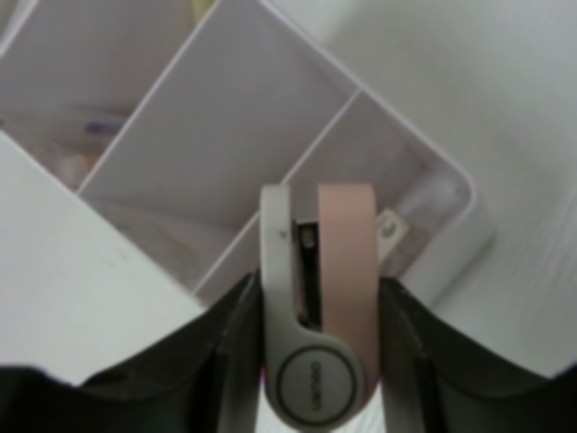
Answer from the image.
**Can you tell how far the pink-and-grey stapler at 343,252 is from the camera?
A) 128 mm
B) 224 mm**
A) 128 mm

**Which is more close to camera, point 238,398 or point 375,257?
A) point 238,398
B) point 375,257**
A) point 238,398

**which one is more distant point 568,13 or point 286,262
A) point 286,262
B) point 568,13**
B) point 568,13

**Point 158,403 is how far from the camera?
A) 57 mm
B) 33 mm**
A) 57 mm

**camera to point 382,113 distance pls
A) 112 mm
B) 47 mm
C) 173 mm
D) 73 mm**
C) 173 mm

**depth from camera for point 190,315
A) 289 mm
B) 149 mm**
A) 289 mm

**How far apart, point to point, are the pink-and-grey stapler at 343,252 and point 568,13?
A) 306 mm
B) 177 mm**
B) 177 mm

